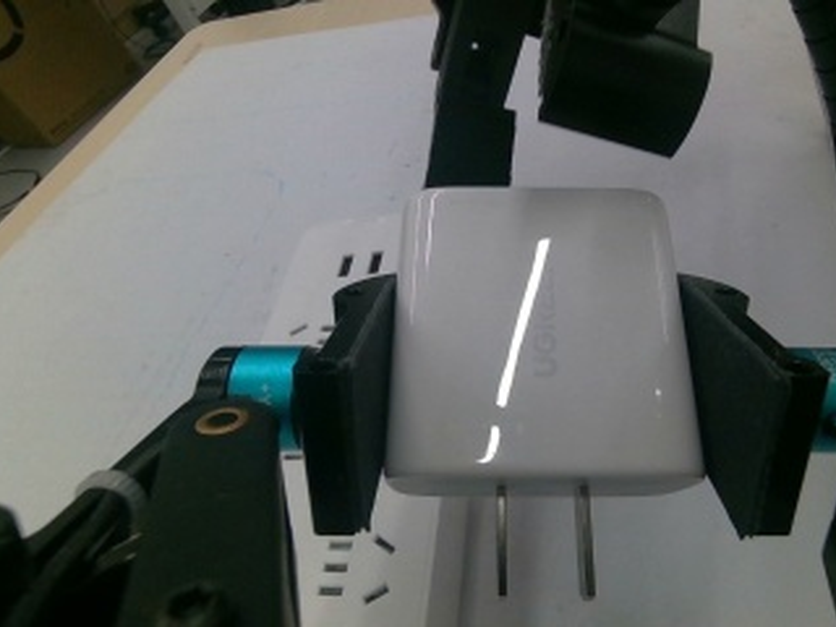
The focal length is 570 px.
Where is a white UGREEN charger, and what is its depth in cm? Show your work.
Pixel: (542, 401)
Opposite edges: (395, 342), (685, 342)
Apparent span = 685 - 395 = 290 px
Actual span ≈ 4.1 cm
Distance from the camera = focal length · actual span / apparent span = 570 · 4.1 / 290 = 8.1 cm
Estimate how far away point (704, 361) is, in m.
0.078
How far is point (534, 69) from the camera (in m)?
0.375
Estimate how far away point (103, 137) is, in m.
0.468
